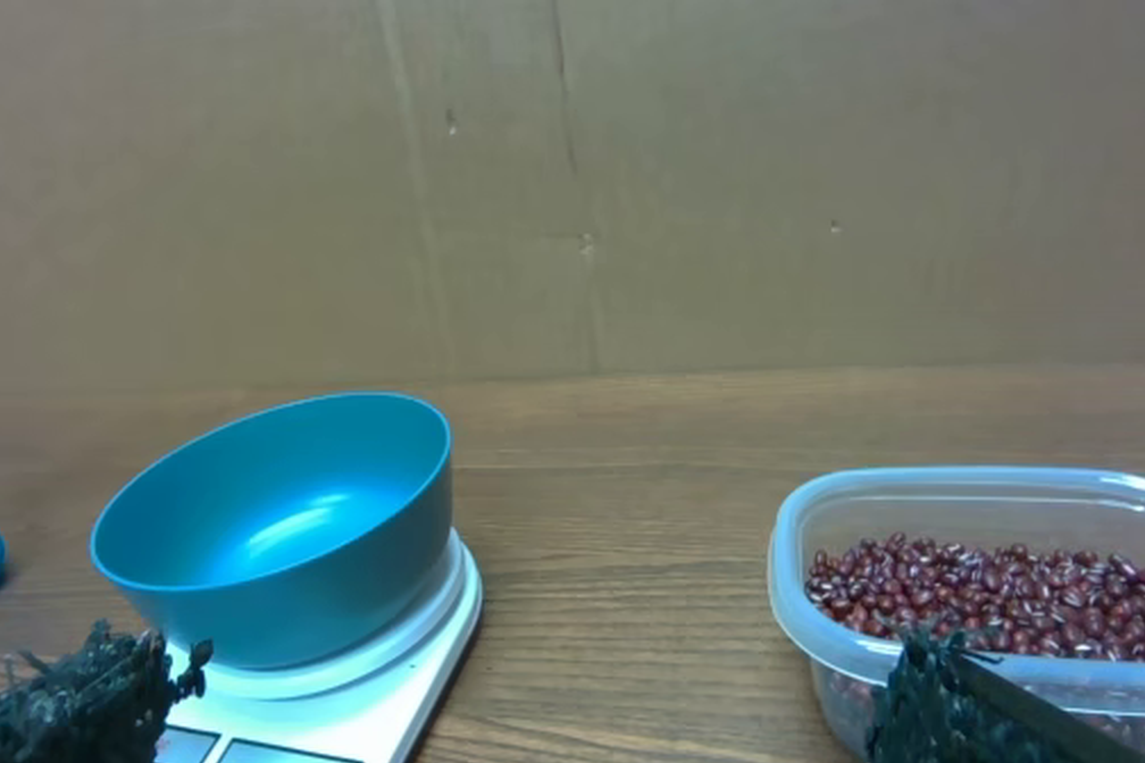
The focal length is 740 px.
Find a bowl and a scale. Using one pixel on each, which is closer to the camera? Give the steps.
Bowl: pixel (271, 537), depth ~ 41.0 cm
Scale: pixel (291, 745), depth ~ 30.4 cm
Compare the depths: 30.4 < 41.0
Answer: scale
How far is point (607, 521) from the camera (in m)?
0.46
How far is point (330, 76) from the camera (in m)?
0.61
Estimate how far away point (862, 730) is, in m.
0.27
